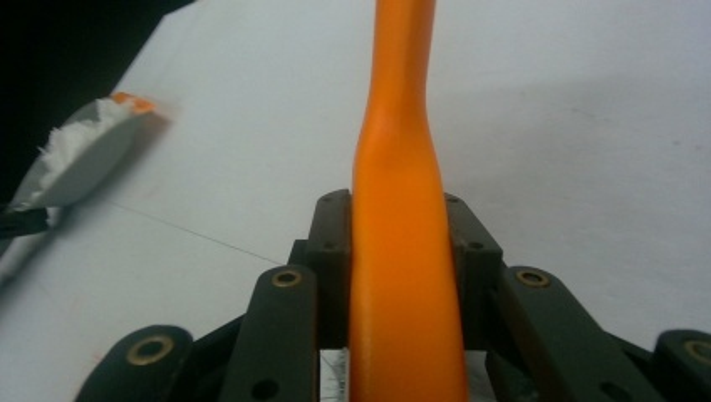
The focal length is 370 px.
* **depth of pixel <176, 103>:** 35.1 cm.
* **the brush located at <399, 208> distance to camera:** 8.8 cm.
* **proximity winner pixel <379, 196> vs pixel <96, 164>:** Pixel <379, 196>.
* **farther target (pixel <67, 250>, pixel <287, 216>):** Pixel <67, 250>.
* **farther from camera (pixel <532, 71> vs pixel <691, 216>):** Pixel <532, 71>.
* **d(pixel <532, 71>, the brush located at <399, 208>):** 10.3 cm.
